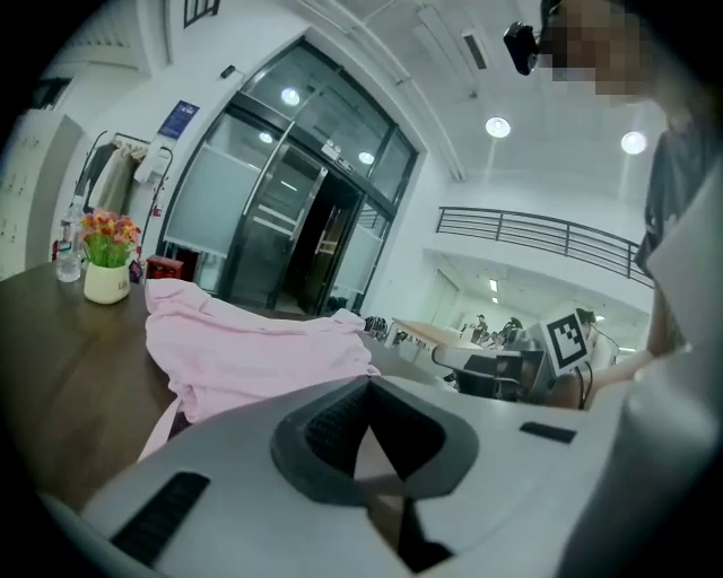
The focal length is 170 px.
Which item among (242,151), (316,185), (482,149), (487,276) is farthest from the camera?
(487,276)

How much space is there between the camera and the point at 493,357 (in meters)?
0.159

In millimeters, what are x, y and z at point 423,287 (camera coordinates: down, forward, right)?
(-88, 4637, 1653)

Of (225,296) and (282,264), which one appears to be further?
(282,264)

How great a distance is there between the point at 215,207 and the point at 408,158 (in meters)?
4.046

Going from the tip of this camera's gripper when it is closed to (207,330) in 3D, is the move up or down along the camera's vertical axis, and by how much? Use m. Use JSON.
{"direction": "down", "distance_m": 0.033}

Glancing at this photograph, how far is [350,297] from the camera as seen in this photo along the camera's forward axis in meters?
3.554

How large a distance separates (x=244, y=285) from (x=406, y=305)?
356.8 centimetres

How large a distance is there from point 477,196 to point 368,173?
112.55 inches

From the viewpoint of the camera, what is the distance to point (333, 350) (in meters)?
0.446

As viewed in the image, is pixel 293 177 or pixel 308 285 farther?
pixel 308 285

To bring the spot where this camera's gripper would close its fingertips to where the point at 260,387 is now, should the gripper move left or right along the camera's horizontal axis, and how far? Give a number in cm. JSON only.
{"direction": "left", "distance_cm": 17.3}

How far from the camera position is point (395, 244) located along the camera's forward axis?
11.202ft

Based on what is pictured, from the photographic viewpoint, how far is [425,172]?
3.392 metres

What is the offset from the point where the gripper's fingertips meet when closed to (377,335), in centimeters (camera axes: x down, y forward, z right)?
(82.9, 312.8, 26.0)

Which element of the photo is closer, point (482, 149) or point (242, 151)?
point (242, 151)

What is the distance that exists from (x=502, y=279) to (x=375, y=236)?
11.662 feet

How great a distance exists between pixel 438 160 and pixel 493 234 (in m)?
2.335

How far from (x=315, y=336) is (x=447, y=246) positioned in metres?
4.070

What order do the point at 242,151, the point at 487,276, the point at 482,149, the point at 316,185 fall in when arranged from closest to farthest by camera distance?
1. the point at 242,151
2. the point at 316,185
3. the point at 482,149
4. the point at 487,276

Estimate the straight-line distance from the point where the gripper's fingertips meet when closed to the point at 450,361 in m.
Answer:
0.131

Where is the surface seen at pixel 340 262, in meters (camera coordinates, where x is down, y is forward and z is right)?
(-0.493, 2.956, -0.411)

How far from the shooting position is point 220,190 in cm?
155.9

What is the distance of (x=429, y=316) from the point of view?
5.834 metres

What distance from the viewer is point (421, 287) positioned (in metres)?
4.611

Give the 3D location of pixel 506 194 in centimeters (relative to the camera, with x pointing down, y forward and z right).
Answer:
(-229.3, 305.1, 340.3)

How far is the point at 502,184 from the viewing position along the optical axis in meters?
3.146
